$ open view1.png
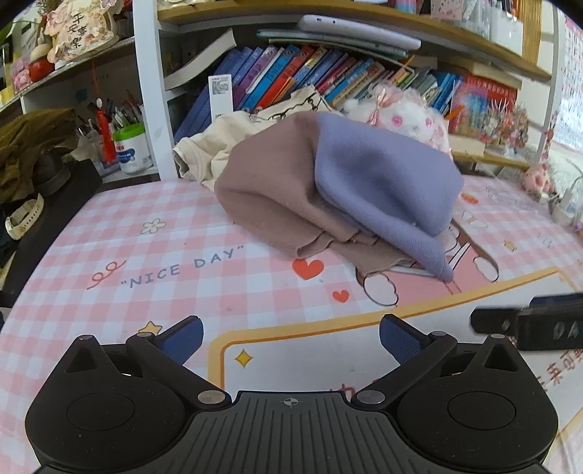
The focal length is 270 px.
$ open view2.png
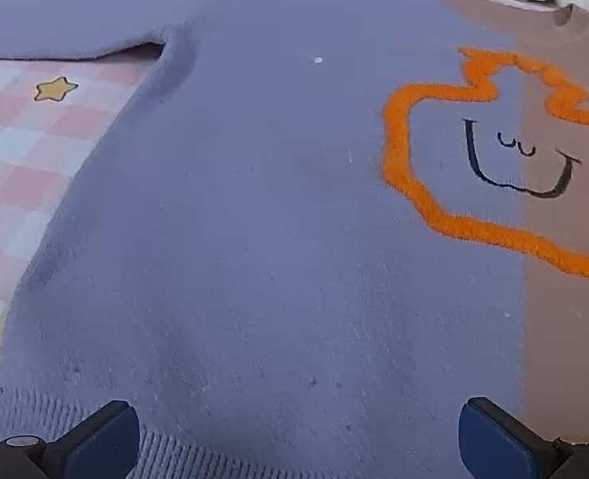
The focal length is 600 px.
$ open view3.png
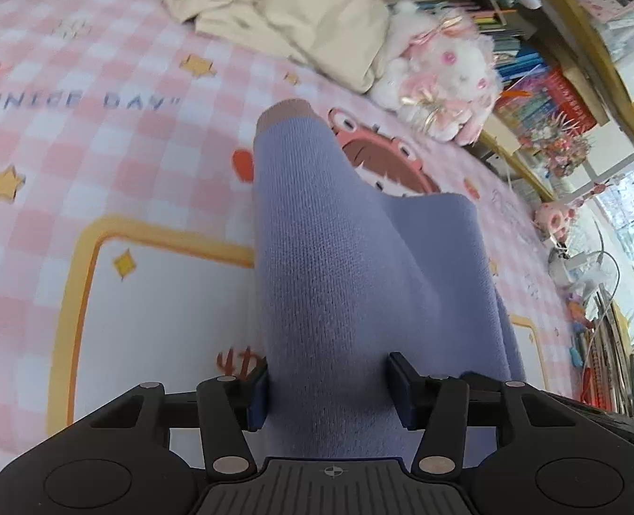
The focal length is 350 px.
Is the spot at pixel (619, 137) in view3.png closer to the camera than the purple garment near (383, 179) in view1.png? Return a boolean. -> false
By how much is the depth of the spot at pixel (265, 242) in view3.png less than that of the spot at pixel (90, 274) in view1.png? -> 0.137 m
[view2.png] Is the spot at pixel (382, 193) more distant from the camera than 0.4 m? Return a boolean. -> false
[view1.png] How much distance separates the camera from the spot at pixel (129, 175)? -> 0.525 m
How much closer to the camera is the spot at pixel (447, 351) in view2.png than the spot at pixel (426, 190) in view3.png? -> 0.188 m
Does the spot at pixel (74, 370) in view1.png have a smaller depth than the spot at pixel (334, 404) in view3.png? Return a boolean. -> true
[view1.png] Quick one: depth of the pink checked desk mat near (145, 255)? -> 0.314 m
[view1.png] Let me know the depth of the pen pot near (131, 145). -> 0.481 m
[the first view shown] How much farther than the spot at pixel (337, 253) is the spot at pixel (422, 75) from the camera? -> 0.150 m
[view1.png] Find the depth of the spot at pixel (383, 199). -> 0.290 m
